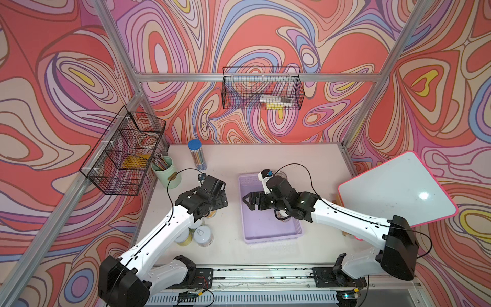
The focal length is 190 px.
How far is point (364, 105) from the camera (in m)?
1.035
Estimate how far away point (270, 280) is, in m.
0.755
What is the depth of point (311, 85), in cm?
97.2
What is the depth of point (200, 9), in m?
0.732
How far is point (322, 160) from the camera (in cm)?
115.6
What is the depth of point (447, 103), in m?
0.624
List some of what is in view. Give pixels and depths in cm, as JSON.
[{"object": "silver pull-tab can front", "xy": [203, 235], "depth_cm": 81.0}, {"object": "clear tube blue lid", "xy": [194, 146], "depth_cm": 92.9}, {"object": "items in back basket", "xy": [273, 102], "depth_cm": 92.2}, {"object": "yellow item in left basket", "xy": [137, 161], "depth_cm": 72.7}]
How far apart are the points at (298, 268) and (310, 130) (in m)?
0.781
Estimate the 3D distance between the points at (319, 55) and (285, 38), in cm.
17.9
